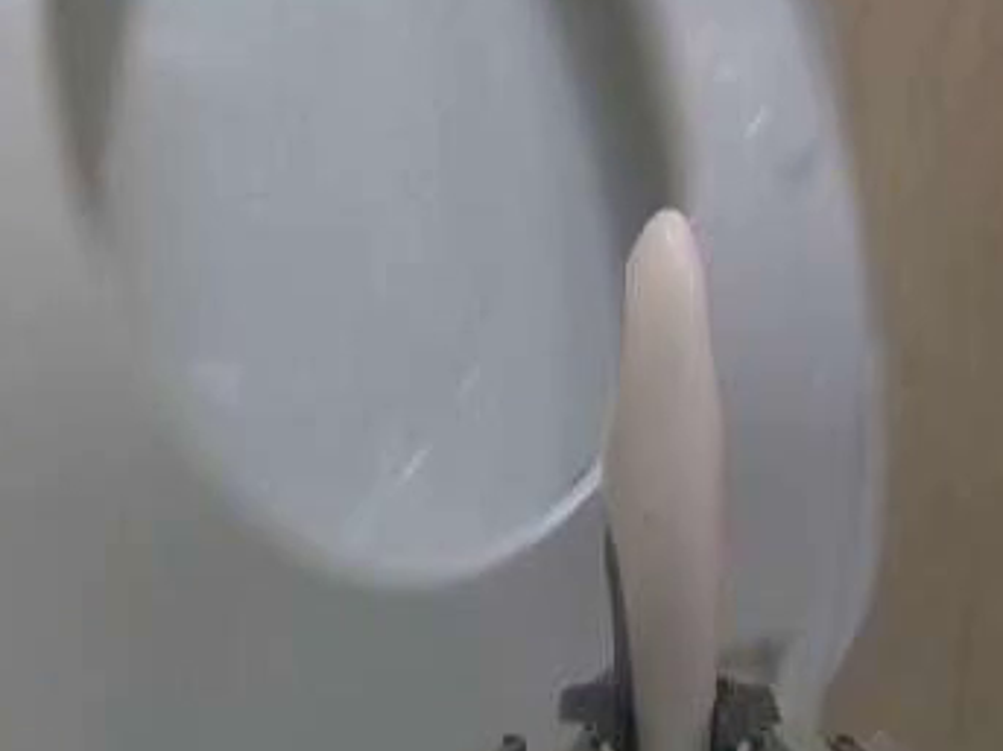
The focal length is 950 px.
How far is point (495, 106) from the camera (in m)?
0.379
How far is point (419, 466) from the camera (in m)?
0.335
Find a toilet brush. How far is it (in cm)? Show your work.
Pixel: (671, 492)
Opposite edges: (609, 517), (723, 517)
Size in the image = 723 - 609 = 114 px
True size: about 2.0 cm
Distance from the camera = focal length * true size / size in the image = 950 * 2.0 / 114 = 16.7 cm
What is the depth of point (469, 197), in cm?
36.7
